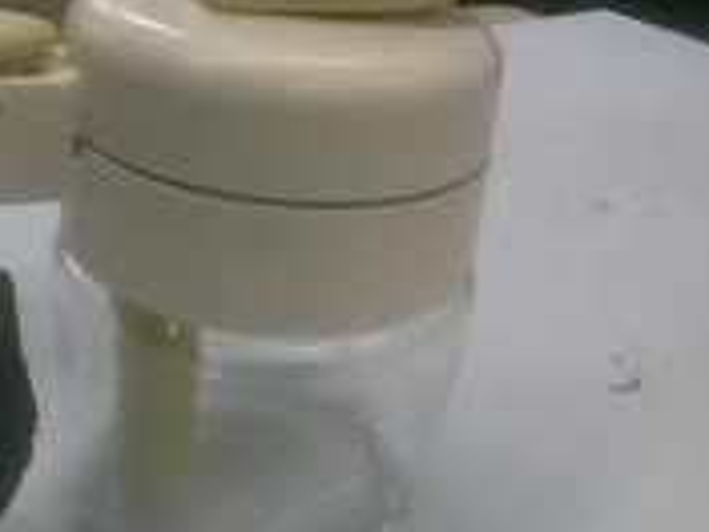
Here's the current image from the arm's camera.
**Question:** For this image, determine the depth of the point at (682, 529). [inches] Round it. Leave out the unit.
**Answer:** 9

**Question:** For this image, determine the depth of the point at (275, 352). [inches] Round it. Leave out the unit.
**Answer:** 6

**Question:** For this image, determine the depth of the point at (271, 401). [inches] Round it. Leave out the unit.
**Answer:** 6

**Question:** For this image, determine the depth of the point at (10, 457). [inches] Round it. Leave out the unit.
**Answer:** 3

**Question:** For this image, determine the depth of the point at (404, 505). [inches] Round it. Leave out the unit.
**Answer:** 8

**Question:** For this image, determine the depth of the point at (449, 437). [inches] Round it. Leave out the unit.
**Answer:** 9

